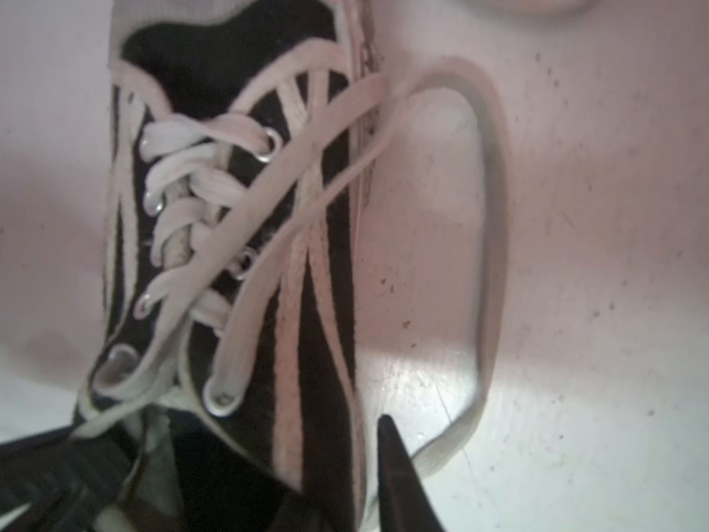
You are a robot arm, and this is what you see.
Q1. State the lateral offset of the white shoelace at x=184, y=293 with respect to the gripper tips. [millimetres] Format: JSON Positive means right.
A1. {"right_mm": -47}

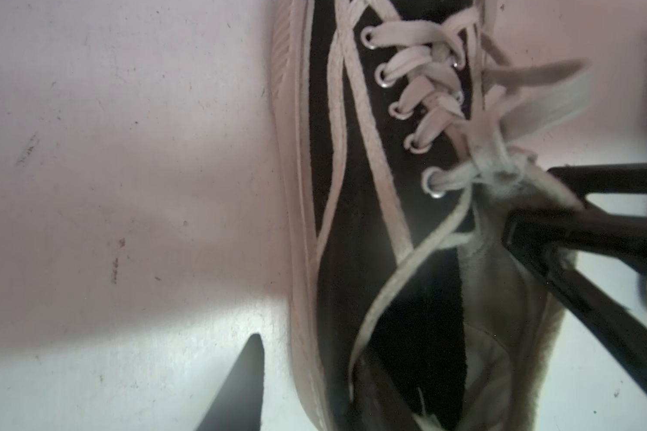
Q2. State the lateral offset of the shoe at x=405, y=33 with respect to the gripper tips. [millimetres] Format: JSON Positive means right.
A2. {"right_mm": 38}

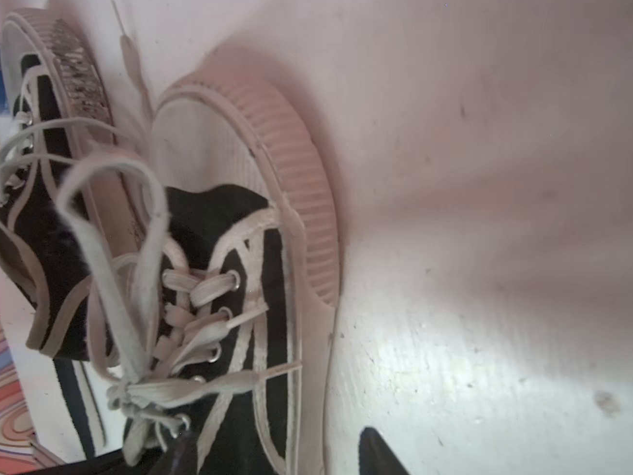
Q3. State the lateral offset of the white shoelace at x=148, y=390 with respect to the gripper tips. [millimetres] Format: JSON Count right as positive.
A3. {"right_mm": -55}

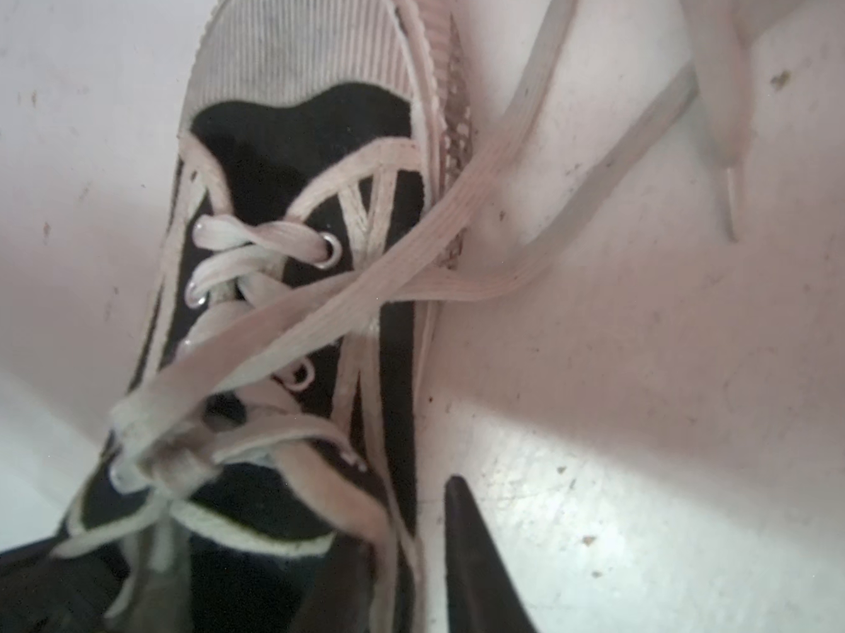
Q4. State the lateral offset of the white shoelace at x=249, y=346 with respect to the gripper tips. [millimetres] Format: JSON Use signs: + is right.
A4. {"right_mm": -39}

